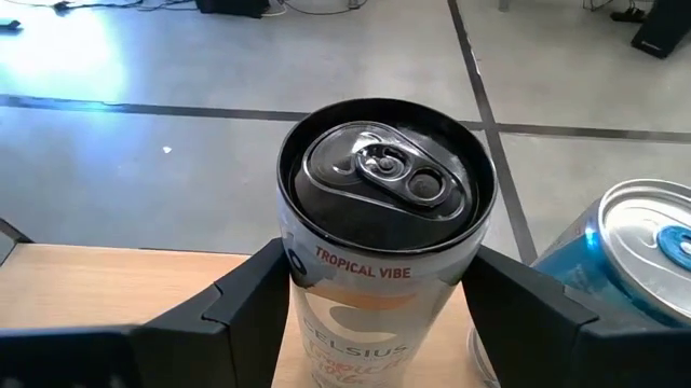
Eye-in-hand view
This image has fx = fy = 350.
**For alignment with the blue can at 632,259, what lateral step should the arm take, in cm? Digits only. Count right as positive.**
7.0

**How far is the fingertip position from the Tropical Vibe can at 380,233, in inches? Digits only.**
1.3

